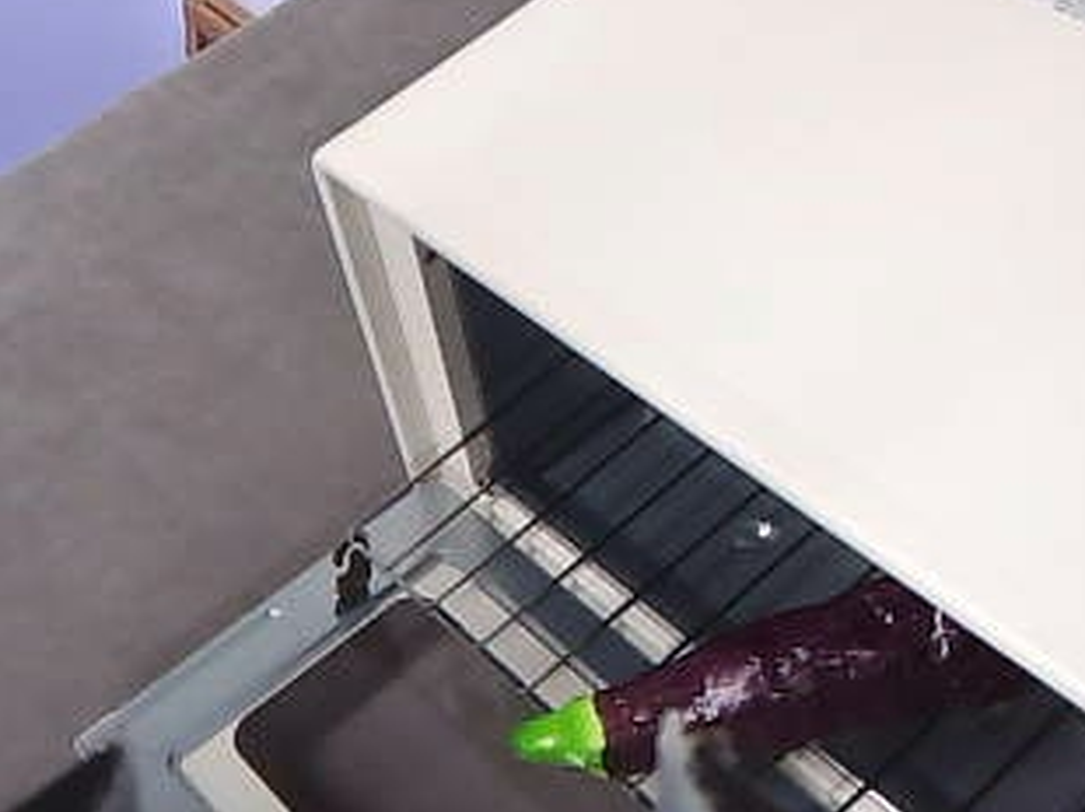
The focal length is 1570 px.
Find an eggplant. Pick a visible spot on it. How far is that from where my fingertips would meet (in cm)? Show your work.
Where the fingertips would meet: at (407, 782), depth ≈ 13.4 cm
Eggplant: at (803, 673), depth ≈ 42.9 cm
Ahead = object depth − fingertip depth = 42.9 − 13.4 = 29.5 cm
Right of the fingertips ≈ 10.7 cm
Down from the fingertips ≈ 2.7 cm
Distance = √(ahead² + right² + down²) = √(29.5² + 10.7² + 2.7²) = 31.5 cm
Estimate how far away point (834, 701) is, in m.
0.429
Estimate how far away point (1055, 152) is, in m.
0.406
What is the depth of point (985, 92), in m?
0.424
